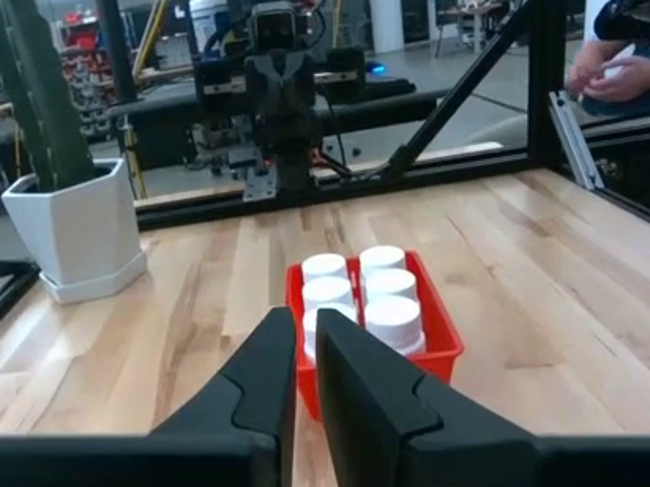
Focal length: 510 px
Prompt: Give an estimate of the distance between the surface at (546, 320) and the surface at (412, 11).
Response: 3.403 m

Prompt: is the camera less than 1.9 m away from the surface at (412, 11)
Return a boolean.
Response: false

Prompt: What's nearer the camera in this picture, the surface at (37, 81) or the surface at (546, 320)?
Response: the surface at (546, 320)

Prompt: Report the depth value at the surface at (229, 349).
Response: 0.395 m

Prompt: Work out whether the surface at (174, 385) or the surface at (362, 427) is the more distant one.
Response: the surface at (174, 385)

